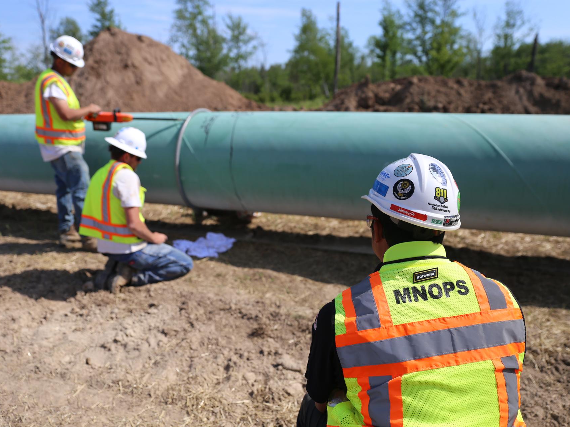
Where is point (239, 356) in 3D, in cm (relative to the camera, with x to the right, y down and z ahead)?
(-29, 92, 278)

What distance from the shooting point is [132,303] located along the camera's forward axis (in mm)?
3369

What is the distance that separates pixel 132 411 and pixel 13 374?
867 mm

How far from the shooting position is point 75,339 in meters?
2.96

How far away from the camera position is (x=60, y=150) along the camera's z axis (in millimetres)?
4249

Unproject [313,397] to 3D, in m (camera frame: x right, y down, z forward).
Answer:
(0.09, 0.60, 1.40)

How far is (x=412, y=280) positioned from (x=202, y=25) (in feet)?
105

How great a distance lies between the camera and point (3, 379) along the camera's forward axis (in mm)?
2583

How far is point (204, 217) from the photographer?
5.32 metres

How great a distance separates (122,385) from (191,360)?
425 mm

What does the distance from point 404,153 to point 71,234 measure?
3.47m

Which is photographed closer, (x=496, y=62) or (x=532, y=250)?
(x=532, y=250)

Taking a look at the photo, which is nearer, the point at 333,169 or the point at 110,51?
the point at 333,169

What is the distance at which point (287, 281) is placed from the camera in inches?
148

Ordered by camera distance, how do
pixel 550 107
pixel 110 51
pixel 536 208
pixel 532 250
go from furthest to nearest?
pixel 110 51 → pixel 550 107 → pixel 532 250 → pixel 536 208

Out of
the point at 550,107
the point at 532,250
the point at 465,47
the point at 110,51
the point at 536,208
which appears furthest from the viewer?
the point at 465,47

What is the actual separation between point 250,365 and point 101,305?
139 cm

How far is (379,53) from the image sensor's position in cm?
2460

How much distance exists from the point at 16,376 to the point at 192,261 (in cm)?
154

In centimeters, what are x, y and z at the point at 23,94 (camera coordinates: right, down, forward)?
(-845, -386, 1397)

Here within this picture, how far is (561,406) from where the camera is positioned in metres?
2.38

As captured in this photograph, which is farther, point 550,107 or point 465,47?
point 465,47

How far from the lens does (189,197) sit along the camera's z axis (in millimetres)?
4464
